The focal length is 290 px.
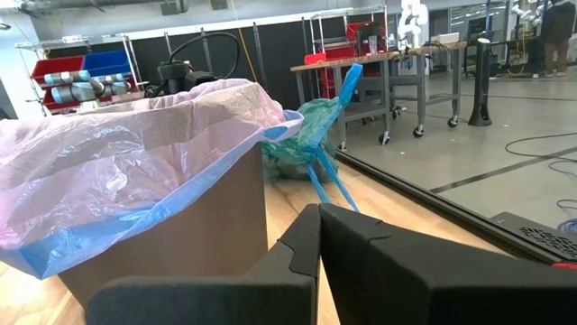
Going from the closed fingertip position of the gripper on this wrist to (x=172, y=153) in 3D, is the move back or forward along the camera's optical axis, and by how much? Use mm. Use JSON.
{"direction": "forward", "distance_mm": 72}

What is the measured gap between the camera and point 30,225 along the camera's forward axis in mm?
169

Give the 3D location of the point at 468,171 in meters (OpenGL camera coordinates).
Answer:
(1.475, -0.061, -2.391)

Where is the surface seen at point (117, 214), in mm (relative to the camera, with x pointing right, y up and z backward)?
(-104, -30, -175)

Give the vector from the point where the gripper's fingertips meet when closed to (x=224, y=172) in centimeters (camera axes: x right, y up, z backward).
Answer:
(-5.7, 1.3, -9.9)

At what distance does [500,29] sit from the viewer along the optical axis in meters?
4.56

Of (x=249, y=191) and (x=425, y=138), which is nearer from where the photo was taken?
(x=249, y=191)

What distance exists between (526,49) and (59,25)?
22.460 feet

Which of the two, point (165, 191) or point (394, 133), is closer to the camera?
point (165, 191)

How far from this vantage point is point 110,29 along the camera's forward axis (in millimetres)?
4114

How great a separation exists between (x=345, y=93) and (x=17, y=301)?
0.61 m

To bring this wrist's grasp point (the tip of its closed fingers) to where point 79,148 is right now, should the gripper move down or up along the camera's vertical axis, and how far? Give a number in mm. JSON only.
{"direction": "up", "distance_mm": 28}

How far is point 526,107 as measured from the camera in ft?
12.67

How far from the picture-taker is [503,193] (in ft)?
6.52

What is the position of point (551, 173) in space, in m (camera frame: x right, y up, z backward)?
(1.957, -0.068, -2.159)

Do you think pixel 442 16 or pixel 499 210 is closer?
pixel 499 210

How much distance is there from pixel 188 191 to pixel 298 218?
11.5cm

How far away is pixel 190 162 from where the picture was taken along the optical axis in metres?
0.19

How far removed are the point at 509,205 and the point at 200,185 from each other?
222.7cm

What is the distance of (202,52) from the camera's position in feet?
13.94

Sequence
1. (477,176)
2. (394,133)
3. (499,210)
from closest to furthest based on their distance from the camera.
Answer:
(499,210) → (477,176) → (394,133)

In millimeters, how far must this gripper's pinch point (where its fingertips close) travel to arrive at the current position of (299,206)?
436

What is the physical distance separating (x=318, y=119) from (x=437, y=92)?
4049 millimetres

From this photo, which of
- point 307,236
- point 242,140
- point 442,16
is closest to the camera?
point 307,236

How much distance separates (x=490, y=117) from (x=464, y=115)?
0.991 feet

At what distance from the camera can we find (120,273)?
243 mm

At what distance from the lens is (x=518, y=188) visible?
203.4 cm
